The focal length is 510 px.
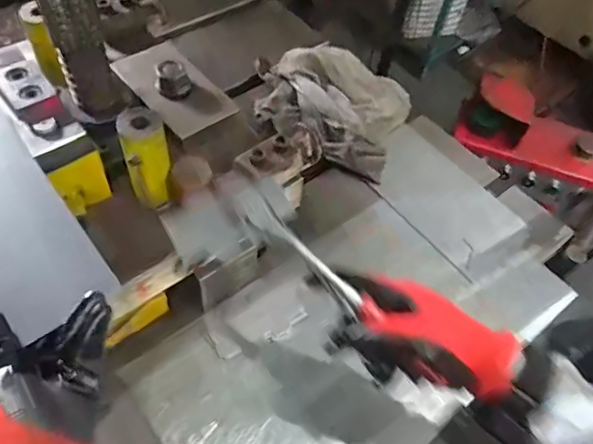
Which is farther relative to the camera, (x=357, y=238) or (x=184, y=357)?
(x=357, y=238)

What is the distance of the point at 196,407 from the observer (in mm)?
549

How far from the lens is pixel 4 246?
40.8 cm

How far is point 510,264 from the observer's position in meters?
0.670

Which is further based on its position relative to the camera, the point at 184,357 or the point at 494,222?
the point at 494,222

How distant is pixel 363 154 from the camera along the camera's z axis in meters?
0.746

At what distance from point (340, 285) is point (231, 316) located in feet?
0.688

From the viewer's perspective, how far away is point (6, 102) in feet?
1.509

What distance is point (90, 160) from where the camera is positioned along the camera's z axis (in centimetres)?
49.0

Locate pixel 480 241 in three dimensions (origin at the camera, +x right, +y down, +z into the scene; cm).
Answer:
(24.3, 2.6, 68.1)

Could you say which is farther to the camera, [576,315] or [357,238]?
[576,315]

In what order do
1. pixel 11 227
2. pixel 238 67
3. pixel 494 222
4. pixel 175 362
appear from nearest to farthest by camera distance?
pixel 11 227, pixel 175 362, pixel 494 222, pixel 238 67

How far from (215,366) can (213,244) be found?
0.190 metres

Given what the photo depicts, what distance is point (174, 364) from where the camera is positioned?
557mm

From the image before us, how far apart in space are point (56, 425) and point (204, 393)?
26.0 cm

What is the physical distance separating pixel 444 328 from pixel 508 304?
27.9 cm

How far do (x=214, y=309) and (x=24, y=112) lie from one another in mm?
279

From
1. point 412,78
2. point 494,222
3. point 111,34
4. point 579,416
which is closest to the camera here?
point 579,416

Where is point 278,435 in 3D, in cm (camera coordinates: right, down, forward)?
(-1.8, 21.9, 52.7)

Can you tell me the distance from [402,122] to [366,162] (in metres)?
0.120

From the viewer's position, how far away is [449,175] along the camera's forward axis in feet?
2.452

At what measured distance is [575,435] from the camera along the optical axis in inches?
14.14

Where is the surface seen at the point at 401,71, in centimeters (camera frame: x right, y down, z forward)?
(51.9, -74.3, 254.5)
